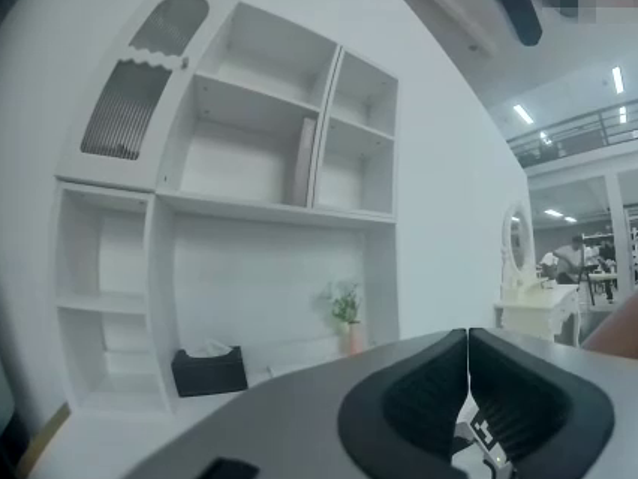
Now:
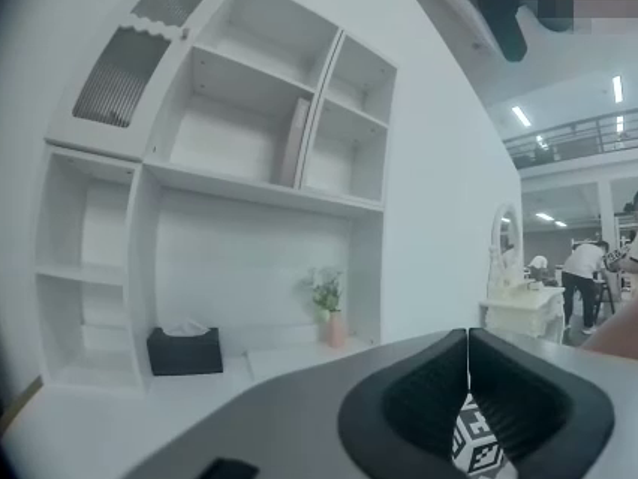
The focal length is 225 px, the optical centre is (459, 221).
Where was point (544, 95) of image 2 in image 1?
[545, 91]
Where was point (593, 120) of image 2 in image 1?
[596, 113]
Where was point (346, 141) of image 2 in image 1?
[354, 155]
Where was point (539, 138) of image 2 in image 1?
[543, 135]
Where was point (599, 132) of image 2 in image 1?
[603, 125]
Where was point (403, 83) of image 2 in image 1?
[405, 94]
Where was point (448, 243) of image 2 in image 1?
[460, 248]
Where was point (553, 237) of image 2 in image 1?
[563, 233]
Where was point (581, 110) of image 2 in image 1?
[583, 103]
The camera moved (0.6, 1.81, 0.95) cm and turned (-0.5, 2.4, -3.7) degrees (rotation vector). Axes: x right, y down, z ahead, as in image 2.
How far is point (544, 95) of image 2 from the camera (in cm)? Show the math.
Same point in image 1: (545, 91)
Lens distortion: too large to triangulate
Depth by eye ≈ 415.3 cm
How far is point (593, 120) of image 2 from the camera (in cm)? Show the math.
Same point in image 1: (596, 113)
Lens distortion: too large to triangulate
Depth by eye ≈ 395.6 cm
